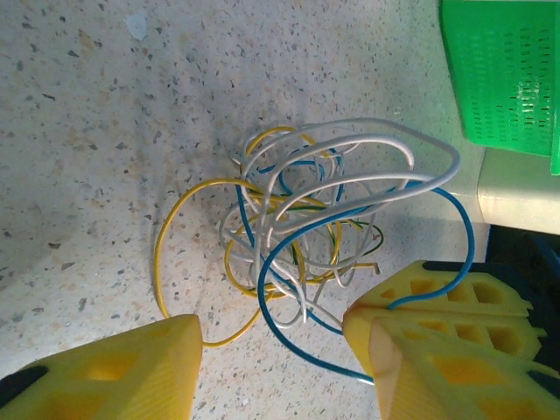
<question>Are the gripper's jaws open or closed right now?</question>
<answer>The gripper is open, with a wide gap between its jaws.</answer>
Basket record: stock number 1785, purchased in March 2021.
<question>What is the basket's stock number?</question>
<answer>1785</answer>
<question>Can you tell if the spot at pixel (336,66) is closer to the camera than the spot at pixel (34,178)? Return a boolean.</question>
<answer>false</answer>
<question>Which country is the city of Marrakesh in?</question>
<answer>Morocco</answer>
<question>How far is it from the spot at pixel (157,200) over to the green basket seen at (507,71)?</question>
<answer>about 12.7 in</answer>
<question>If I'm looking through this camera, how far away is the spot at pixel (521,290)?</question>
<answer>about 5.2 in</answer>
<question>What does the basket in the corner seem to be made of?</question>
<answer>It seems to be made of plastic.</answer>
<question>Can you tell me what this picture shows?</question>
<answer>A yellow gripper is held over a tangle of blue, white and yellow wires on a speckled surface, with a green basket in the upper right corner.</answer>
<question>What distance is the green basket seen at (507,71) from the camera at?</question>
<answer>about 11.7 in</answer>
